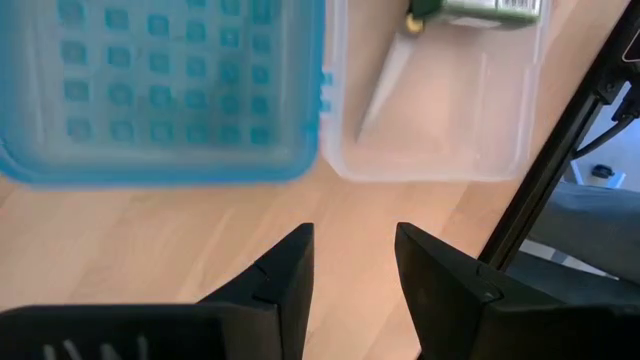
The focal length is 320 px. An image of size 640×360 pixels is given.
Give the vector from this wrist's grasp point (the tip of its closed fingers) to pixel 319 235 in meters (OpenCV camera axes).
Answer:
(-0.012, 0.016, 0.105)

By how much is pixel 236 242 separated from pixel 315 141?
7.9 centimetres

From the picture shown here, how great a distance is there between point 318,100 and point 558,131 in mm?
208

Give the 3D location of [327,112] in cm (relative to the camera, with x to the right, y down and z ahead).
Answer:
(0.3, -4.4, 20.2)

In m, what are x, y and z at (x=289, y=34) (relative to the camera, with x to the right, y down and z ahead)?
(-0.019, -0.086, 0.187)

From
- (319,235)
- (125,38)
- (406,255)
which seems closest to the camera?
(406,255)

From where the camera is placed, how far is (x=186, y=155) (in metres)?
0.18

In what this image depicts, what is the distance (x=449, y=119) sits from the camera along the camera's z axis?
0.23 m

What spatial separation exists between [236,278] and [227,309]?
2.8 centimetres

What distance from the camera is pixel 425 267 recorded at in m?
0.08

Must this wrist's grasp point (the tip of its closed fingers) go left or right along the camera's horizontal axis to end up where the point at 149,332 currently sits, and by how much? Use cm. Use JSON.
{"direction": "left", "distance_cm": 2.9}

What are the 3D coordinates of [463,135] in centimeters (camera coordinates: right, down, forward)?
(10.3, -3.5, 23.6)

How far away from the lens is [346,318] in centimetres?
23.2

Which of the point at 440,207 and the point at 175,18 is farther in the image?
the point at 440,207

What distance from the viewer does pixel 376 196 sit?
0.729ft

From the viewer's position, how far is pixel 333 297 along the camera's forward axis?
22.6cm

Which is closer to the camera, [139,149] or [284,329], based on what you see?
[284,329]

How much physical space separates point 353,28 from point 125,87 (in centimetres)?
13.3

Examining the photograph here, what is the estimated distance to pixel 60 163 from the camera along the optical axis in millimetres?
164

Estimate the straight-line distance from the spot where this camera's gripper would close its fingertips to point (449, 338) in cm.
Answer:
4.6

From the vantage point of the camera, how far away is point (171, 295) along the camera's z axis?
0.19 metres

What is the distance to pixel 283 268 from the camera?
0.07m

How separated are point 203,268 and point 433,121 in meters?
0.18

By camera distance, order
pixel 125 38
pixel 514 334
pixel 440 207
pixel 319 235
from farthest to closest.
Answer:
pixel 440 207 → pixel 319 235 → pixel 125 38 → pixel 514 334

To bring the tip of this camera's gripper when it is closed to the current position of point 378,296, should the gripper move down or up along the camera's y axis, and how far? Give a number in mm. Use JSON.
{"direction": "down", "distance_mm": 64}

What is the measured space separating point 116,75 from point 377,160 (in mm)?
158
